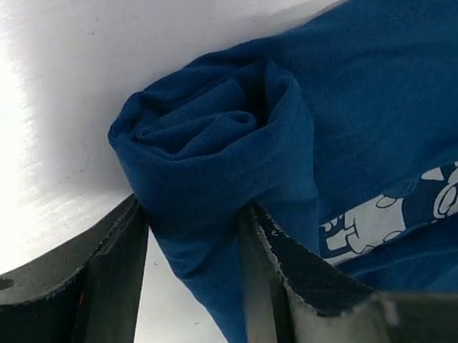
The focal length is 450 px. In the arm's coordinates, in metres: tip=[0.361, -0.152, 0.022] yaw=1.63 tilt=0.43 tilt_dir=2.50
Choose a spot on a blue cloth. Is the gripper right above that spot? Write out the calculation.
Blue cloth: at (426, 92)
Where the gripper would land: (193, 204)
Error right in the picture: about 0.085 m
Error up in the picture: about 0.030 m
Picture right, in the arm's axes = (cos(yaw), sin(yaw)) = (cos(1.63), sin(1.63)) = (-0.059, 0.998)
Picture up, in the arm's axes = (-sin(yaw), cos(yaw)) = (-0.998, -0.059)
Move = error right * picture right + error up * picture up = 0.085 * (-0.059, 0.998) + 0.030 * (-0.998, -0.059) = (-0.035, 0.083) m
Goal = tip + move = (0.361, -0.152) + (-0.035, 0.083) = (0.326, -0.069) m
Distance to move = sqrt((-0.035)^2 + 0.083^2) = 0.090 m
Lined up (within 0.02 m)? 0.090 >= 0.02, so no
